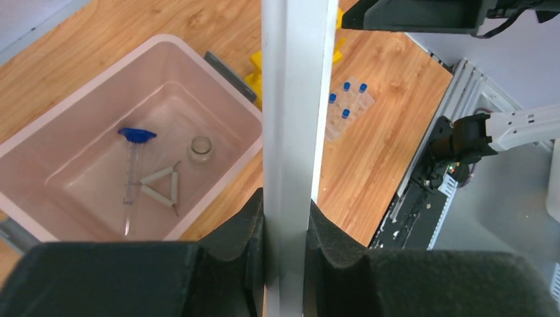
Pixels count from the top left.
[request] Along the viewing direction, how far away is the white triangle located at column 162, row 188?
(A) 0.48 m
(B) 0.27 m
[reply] A
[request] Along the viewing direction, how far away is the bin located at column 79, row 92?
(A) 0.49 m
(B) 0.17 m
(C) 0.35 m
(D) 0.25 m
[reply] C
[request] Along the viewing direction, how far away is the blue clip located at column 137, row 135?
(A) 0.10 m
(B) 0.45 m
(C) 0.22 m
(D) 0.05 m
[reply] B
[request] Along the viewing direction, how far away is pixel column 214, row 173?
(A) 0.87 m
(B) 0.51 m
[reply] B
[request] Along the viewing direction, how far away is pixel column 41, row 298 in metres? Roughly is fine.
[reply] 0.03 m
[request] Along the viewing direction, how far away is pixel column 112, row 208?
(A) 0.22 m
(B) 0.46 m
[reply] B
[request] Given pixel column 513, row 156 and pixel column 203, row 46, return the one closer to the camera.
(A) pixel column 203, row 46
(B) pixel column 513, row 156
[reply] A
